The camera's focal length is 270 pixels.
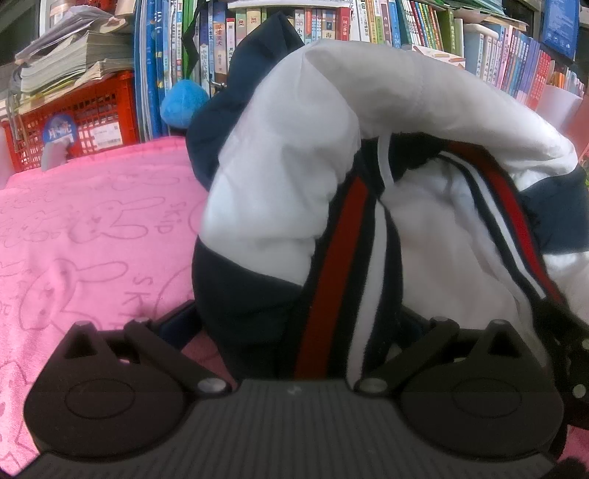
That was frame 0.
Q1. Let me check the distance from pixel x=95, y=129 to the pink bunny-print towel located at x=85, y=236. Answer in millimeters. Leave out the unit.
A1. 289

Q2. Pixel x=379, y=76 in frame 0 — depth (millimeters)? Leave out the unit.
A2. 125

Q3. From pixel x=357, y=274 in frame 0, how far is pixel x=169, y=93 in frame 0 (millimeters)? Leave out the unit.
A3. 383

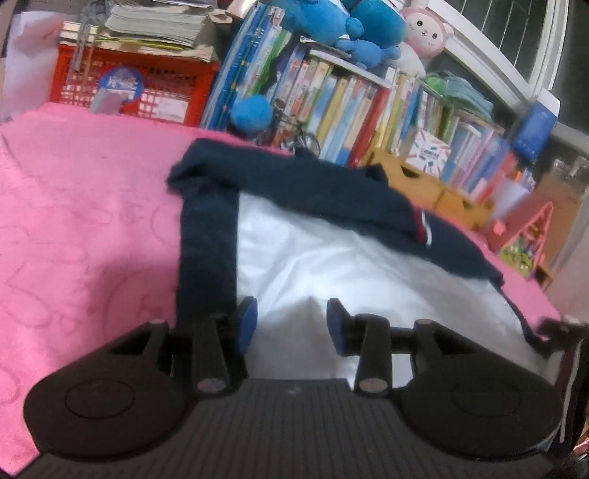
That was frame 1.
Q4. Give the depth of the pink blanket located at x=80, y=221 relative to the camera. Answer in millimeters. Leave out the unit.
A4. 162

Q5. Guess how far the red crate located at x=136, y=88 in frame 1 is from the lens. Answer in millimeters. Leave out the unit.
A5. 402

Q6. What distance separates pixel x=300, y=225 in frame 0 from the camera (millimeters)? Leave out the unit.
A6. 109

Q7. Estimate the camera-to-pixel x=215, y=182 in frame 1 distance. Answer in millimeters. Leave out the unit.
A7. 256

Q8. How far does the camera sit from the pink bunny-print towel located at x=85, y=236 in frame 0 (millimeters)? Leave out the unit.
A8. 199

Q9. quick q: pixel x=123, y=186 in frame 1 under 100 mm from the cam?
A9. No

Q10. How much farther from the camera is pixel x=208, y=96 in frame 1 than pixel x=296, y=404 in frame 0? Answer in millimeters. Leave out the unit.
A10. 396

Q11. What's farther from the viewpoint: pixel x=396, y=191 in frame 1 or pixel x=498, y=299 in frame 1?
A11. pixel x=396, y=191 in frame 1

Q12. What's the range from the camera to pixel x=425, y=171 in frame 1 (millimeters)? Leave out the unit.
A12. 618

